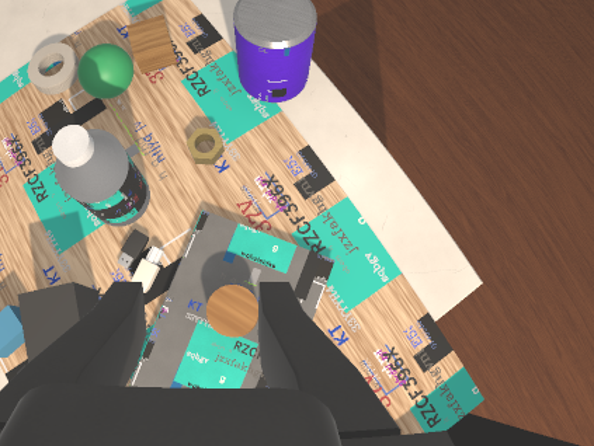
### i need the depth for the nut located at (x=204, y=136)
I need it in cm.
about 48.7 cm

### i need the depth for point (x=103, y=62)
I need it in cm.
about 45.0 cm

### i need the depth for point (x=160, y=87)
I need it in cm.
about 50.9 cm

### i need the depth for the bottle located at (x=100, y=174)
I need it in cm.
about 36.6 cm

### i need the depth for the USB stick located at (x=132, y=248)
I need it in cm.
about 45.8 cm

